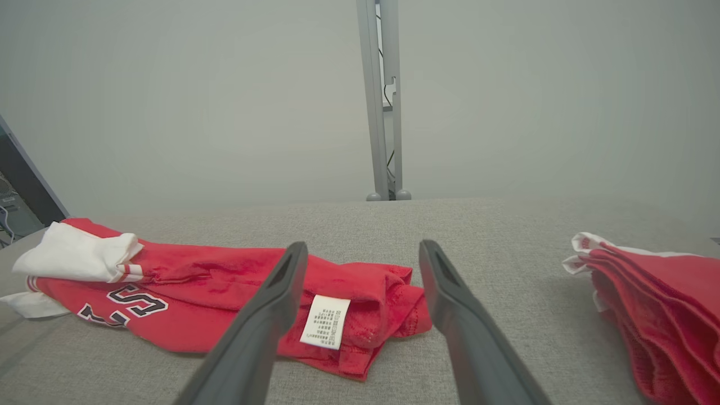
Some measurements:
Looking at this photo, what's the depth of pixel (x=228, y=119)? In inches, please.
The camera is separated from pixel (x=228, y=119) by 25.3 in.
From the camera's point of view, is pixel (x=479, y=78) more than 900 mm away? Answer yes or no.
no
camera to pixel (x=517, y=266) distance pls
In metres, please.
From the lens, pixel (x=517, y=266) is about 0.256 m away.
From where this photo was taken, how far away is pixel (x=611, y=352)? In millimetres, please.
Looking through the camera, pixel (x=611, y=352) is about 179 mm away.
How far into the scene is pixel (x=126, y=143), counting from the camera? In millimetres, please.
The range from the camera to pixel (x=126, y=143) is 695 mm.
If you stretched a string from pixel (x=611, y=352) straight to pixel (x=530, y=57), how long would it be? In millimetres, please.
Pixel (x=530, y=57) lies at a distance from pixel (x=611, y=352) of about 546 mm.
